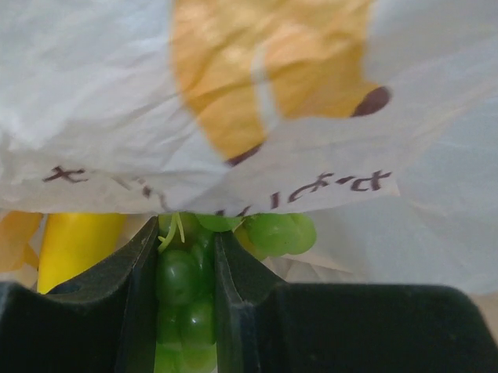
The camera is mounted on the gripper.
Operator: Pushing the plastic bag near column 99, row 104 from its left side in the image, would it travel toward the edge or the middle of the photo?
A: the middle B: the edge
Robot: A
Operator: Is the strip of image to the left of the plastic bag near column 99, row 104 wider than the strip to its right?
A: yes B: no
Robot: B
